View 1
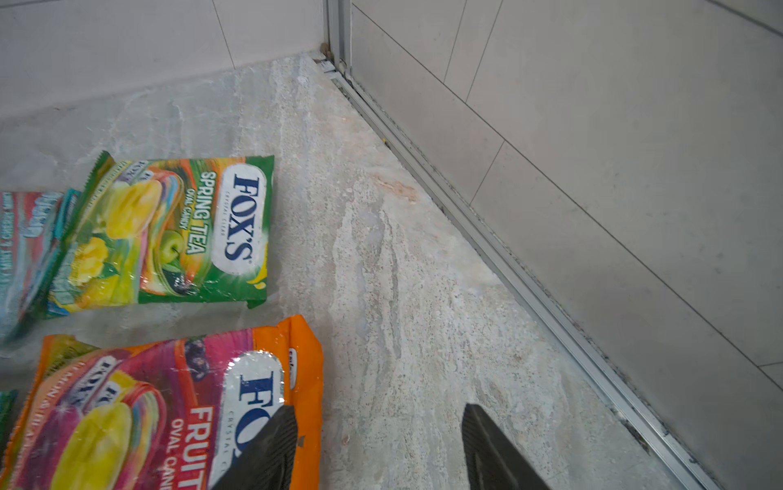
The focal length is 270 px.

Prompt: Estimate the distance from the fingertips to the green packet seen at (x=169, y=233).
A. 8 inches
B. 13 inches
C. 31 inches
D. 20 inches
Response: A

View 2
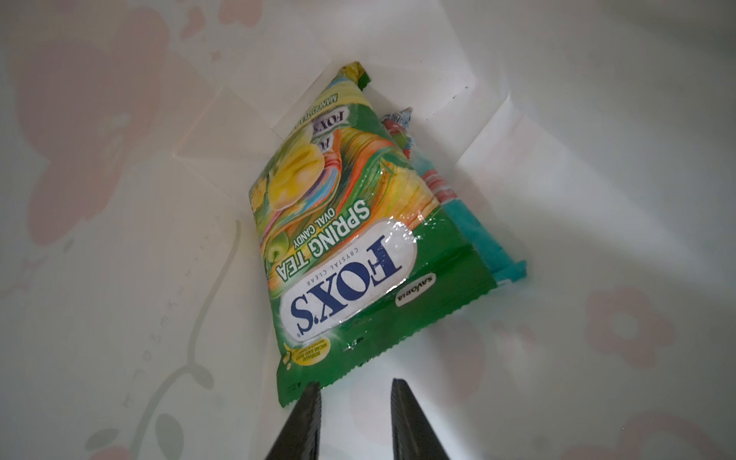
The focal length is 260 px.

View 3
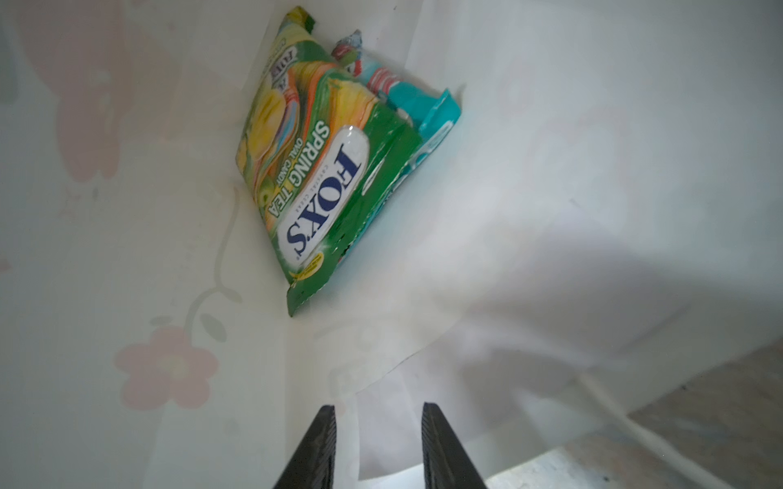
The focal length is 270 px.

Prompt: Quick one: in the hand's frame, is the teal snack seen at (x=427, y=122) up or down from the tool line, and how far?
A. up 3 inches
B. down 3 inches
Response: A

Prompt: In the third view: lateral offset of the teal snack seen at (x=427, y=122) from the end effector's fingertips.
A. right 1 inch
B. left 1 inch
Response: A

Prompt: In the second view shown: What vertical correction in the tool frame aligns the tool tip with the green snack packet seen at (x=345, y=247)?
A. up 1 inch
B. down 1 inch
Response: A

